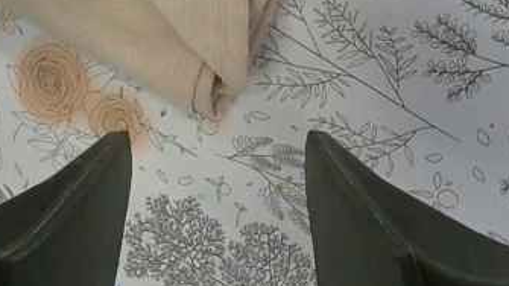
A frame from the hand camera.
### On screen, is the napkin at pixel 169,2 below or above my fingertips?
Above.

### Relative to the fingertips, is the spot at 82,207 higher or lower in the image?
Lower.

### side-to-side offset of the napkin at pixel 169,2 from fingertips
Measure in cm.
Left by 1.9 centimeters.

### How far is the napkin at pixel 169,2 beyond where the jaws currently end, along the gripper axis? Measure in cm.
8.6 centimeters.

